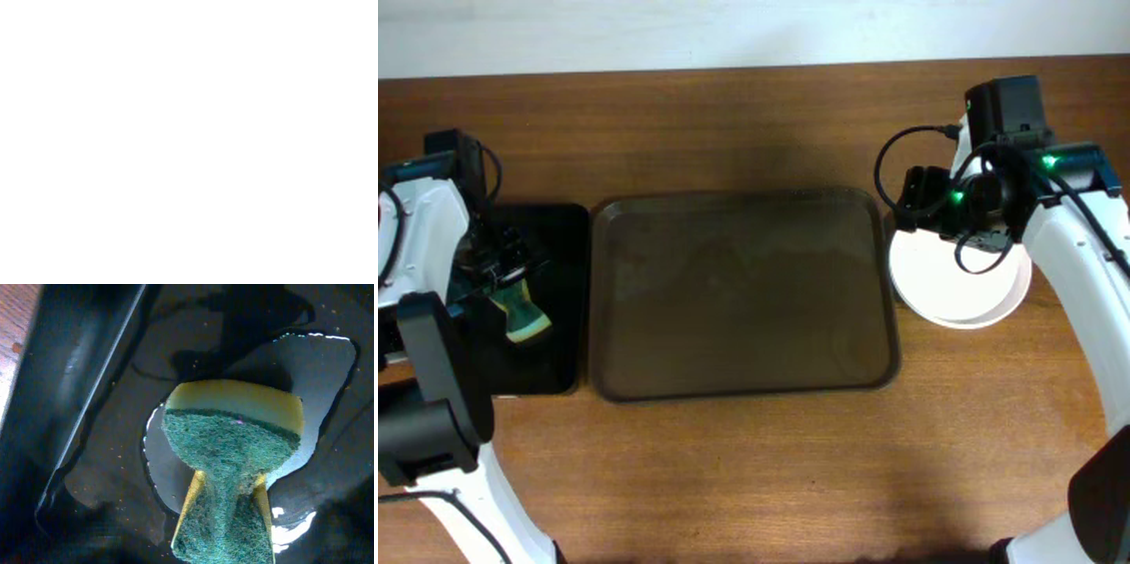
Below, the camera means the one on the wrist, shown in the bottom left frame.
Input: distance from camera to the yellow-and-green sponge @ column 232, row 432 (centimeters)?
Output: 9.1 cm
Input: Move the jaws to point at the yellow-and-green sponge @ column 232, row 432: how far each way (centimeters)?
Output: right by 0.5 cm, up by 3.0 cm
